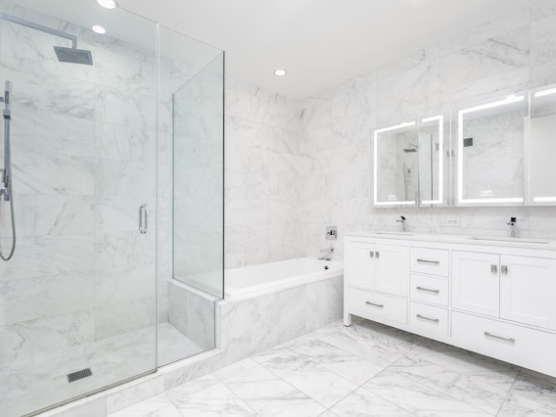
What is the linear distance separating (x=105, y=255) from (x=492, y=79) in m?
3.18

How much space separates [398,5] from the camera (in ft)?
6.99

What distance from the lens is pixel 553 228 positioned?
204cm

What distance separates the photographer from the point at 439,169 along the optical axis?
260 centimetres

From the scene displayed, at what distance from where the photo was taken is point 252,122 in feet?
11.3

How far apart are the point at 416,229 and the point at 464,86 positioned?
128cm

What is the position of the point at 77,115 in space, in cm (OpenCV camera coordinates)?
(-131, -61, 195)

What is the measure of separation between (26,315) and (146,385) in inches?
37.9

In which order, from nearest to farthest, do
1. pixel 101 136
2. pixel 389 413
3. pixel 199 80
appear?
1. pixel 389 413
2. pixel 101 136
3. pixel 199 80

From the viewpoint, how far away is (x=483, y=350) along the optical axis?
1937mm

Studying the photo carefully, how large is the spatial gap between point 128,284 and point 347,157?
8.22 ft

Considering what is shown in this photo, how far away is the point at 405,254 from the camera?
2.34 m

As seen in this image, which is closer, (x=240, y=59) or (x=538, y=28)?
(x=538, y=28)

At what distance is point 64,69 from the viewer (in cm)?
190

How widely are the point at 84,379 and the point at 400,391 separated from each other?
182 cm

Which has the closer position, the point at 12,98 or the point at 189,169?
the point at 12,98

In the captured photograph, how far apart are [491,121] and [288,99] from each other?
226 centimetres

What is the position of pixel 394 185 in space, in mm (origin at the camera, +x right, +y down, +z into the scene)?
(1150, -226, 2922)

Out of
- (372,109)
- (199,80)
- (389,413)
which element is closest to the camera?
(389,413)

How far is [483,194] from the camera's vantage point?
7.69 ft

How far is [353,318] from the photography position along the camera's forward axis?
2992 mm

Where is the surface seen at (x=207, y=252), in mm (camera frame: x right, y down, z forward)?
(-572, 351, 2400)

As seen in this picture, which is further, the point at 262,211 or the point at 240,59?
the point at 262,211
